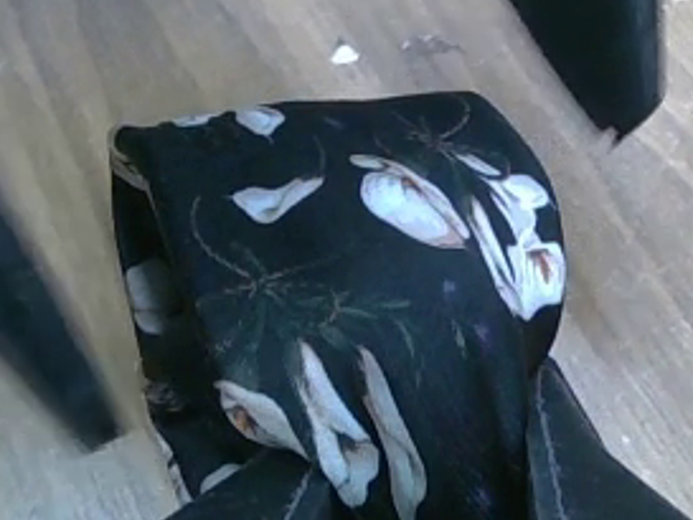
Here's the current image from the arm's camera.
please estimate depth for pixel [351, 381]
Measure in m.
Its depth is about 0.104 m.
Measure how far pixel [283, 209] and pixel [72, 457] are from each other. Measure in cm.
I'd say 7.5 cm.
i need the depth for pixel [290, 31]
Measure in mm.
206 mm, roughly.
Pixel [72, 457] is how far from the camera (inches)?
Roughly 6.7 in.
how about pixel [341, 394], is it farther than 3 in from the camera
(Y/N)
Y
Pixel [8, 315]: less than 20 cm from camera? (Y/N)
Y
